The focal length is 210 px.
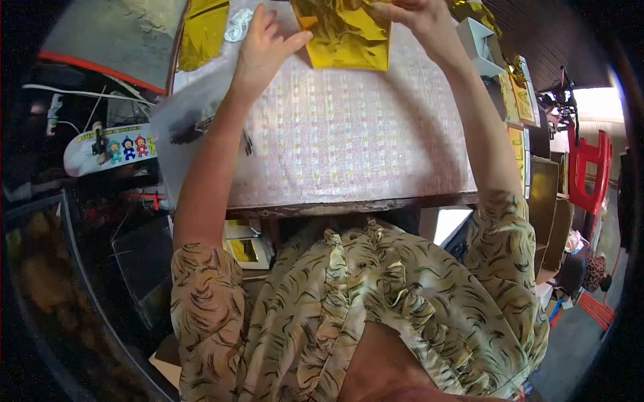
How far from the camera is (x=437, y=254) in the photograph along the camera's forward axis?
0.234 metres

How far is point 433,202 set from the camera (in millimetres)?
361

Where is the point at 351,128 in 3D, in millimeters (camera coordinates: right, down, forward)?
(60, -126, 345)

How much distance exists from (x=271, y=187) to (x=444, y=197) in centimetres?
33.4

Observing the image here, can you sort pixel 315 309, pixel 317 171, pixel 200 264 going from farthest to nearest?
pixel 317 171, pixel 200 264, pixel 315 309

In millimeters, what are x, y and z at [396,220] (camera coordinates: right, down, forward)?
(185, 48, 459)

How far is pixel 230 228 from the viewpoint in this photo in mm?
927

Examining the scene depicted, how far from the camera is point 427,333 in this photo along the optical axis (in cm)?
15.9

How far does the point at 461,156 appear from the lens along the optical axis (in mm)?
343

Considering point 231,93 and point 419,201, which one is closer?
point 231,93

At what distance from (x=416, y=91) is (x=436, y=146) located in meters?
0.114

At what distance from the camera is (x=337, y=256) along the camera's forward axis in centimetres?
25.2

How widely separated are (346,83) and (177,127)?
33.6cm

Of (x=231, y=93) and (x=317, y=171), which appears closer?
(x=231, y=93)

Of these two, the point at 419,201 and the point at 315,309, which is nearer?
the point at 315,309

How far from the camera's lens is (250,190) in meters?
0.354

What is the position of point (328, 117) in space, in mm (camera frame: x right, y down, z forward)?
(19, -145, 342)

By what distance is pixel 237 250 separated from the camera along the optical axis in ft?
2.980

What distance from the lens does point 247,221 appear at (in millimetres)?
870

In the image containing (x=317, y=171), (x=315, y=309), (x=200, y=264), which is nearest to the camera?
(x=315, y=309)

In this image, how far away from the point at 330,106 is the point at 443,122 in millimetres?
230

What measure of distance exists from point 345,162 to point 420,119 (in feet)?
0.573

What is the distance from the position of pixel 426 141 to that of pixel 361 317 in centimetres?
32.4
